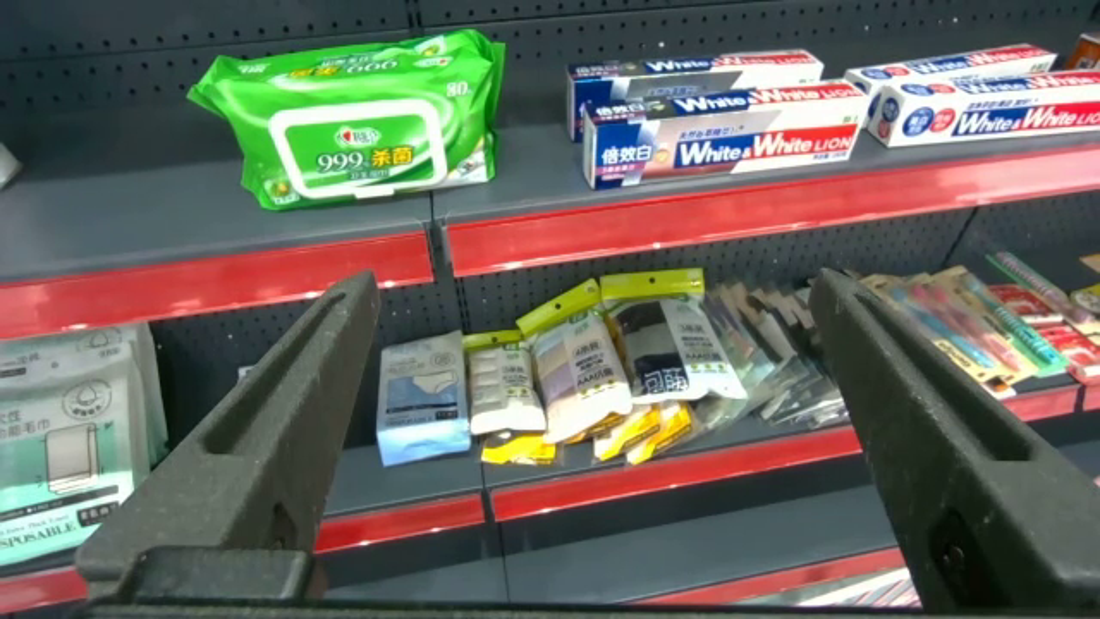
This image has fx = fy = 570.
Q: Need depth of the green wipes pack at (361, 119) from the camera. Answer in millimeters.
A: 384 mm.
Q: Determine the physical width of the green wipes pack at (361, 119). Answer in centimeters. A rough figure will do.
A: 11 cm.
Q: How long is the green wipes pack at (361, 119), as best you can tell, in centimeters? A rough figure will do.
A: 18 cm.
